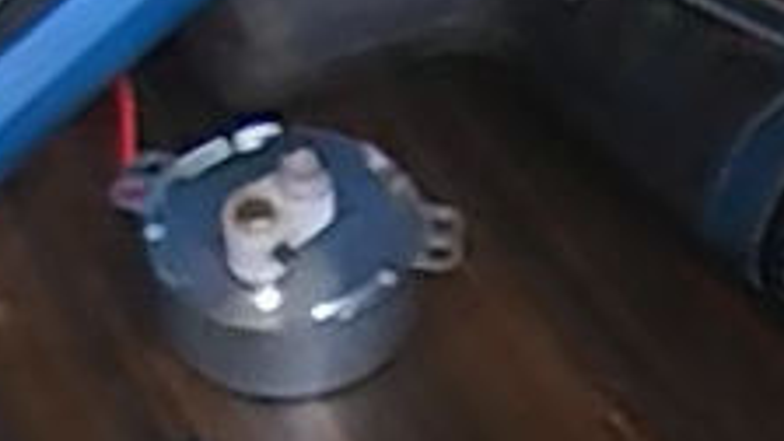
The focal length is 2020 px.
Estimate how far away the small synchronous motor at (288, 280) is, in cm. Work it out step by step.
Endpoints: (120, 211), (456, 211)
Physical span ≈ 6.1 cm
Span in the image = 456 − 120 = 336 px
Depth = focal length × physical span / span in the image = 2020 × 6.1 / 336 = 36.7 cm
